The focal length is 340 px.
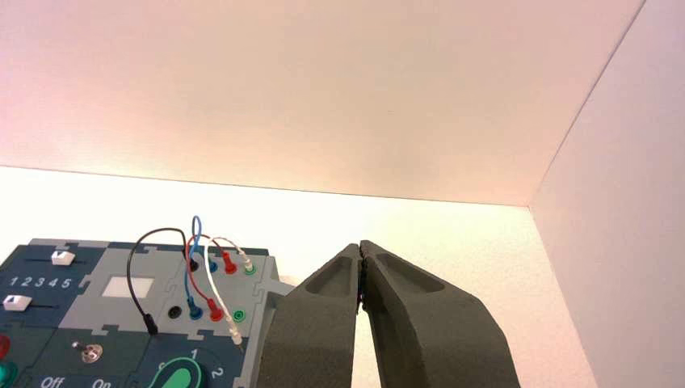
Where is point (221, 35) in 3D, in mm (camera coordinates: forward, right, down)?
(427, -144, -200)

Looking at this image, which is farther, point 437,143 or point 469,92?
point 437,143

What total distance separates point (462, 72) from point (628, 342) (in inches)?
14.36

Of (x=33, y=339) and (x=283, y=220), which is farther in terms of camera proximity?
(x=283, y=220)

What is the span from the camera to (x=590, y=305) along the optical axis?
1.408 ft

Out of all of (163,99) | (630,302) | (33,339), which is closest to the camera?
(33,339)

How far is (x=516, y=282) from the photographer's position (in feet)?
1.572

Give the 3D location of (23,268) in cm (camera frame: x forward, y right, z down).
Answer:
(39.2, -36.1, 8.4)

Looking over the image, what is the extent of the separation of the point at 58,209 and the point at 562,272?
0.767m

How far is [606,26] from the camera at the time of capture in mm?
395

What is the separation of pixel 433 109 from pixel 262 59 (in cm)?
23.9

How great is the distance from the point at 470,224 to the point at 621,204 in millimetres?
196

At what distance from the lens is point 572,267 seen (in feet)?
1.530

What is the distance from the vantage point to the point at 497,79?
0.444 meters

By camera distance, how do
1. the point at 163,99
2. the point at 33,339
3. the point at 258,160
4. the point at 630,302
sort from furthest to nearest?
the point at 258,160
the point at 163,99
the point at 630,302
the point at 33,339

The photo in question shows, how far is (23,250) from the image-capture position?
1.335 feet

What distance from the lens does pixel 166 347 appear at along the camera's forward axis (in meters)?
0.336

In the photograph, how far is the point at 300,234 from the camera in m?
0.519

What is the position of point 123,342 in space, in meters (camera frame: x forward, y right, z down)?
(0.339, -0.213, 0.146)

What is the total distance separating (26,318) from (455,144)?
0.561 metres

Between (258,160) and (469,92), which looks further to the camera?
(258,160)

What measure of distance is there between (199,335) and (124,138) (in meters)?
0.367

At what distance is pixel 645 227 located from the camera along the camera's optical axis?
0.364 metres
